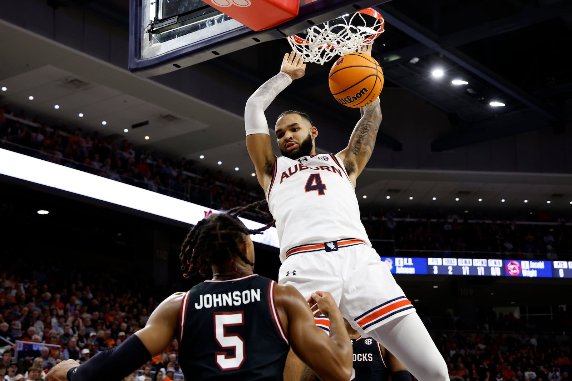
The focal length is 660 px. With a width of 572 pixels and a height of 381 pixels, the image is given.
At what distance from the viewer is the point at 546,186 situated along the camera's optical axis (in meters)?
25.5

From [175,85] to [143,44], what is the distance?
13833mm

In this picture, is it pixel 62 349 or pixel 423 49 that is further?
pixel 423 49

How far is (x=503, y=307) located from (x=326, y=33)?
3144cm

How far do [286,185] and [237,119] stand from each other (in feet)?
52.7

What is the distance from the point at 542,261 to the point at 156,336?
23417 millimetres

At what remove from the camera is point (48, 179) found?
51.5ft

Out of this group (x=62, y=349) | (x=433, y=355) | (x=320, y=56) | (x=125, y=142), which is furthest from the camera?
(x=125, y=142)

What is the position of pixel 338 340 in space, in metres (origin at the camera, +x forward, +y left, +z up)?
(2.59, -0.21, -0.59)

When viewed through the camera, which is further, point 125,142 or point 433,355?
point 125,142

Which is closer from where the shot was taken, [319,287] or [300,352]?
[300,352]

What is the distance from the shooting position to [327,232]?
3.71 m

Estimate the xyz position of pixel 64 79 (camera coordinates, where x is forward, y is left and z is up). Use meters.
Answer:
(17.33, 5.85, 2.95)

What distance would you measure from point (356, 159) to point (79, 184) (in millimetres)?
13232

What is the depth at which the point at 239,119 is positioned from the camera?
19.8 meters

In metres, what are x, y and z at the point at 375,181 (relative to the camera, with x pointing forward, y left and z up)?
(25.12, -3.45, 0.34)

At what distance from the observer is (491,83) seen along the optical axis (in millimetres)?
19172

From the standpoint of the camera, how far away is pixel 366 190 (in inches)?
1032

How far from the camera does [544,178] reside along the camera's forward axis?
24453mm

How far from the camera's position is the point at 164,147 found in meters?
22.0

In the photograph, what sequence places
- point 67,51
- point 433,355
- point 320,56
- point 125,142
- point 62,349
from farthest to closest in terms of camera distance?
point 125,142 → point 67,51 → point 62,349 → point 320,56 → point 433,355

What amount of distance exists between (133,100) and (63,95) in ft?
6.21

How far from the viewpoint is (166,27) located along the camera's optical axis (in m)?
4.20
